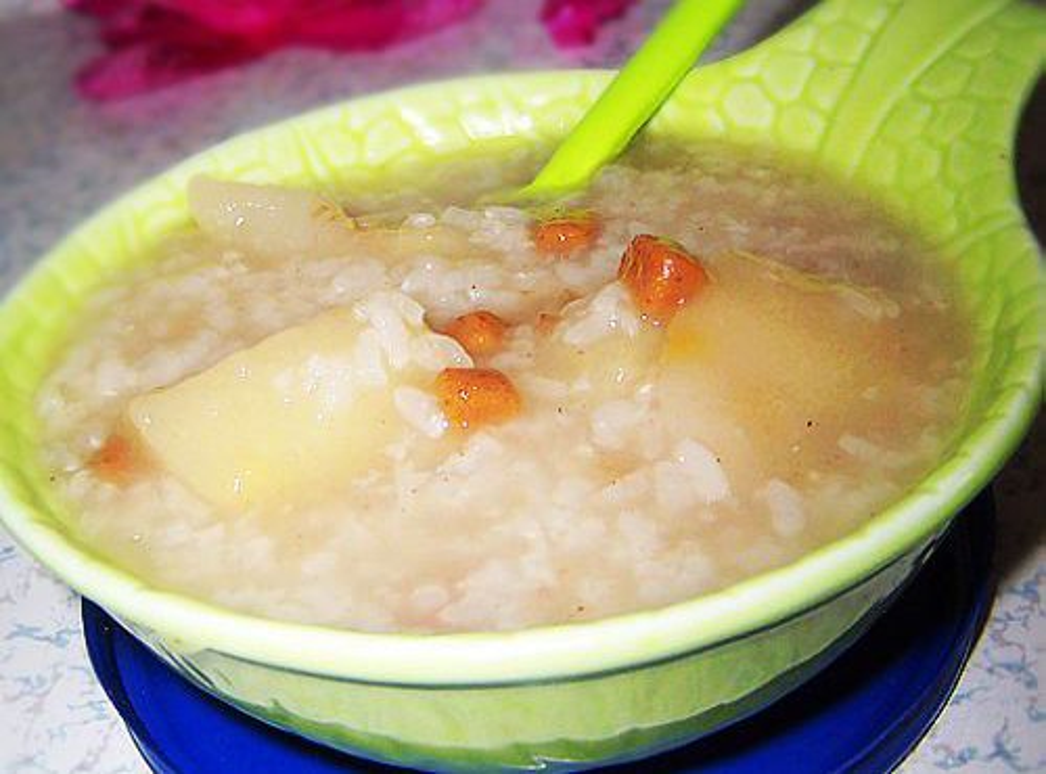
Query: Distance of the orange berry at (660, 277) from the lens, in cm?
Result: 25.7 cm.
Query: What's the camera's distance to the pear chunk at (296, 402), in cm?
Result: 24.9 cm.
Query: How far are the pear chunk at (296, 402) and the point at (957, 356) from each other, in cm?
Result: 8.0 cm.
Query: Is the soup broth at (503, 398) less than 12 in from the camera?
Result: Yes.
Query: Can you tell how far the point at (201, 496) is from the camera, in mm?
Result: 250 mm.
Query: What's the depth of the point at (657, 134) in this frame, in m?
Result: 0.322 m.
